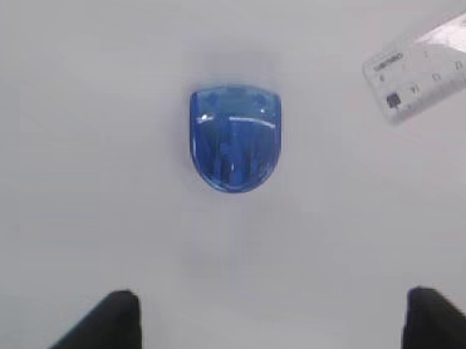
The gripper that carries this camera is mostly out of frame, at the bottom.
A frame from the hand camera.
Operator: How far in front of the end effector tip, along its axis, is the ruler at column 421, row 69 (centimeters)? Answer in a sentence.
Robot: The along-axis distance from the fingertips to the ruler at column 421, row 69 works out to 15.8 centimeters.
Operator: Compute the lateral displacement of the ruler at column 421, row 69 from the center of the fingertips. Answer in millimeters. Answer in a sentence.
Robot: To line the gripper up with the ruler at column 421, row 69, it needs to move 64 millimeters right.
